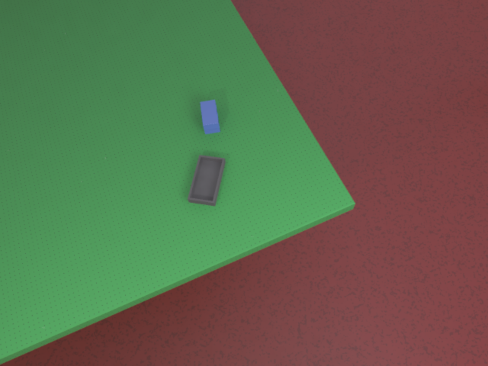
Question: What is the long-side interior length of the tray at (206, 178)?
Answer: Approx. 8.8 centimeters.

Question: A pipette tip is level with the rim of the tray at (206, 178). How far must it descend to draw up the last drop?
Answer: Approx. 1.1 centimeters.

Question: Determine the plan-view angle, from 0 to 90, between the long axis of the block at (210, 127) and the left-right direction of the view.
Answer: Approx. 82 deg.

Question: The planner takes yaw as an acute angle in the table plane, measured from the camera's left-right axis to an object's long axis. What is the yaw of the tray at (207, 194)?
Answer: Approx. 79 deg.

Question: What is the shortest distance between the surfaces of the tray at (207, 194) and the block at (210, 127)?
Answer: Approx. 5.7 centimeters.

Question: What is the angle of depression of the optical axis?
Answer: Approx. 63 deg.

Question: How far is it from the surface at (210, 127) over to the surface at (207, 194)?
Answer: Approx. 13.8 centimeters.

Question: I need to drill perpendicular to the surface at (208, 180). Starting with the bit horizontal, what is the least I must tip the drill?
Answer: Approx. 90 deg.

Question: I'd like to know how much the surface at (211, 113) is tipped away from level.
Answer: Approx. 0 deg.

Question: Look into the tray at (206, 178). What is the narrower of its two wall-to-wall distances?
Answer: Approx. 4.3 centimeters.

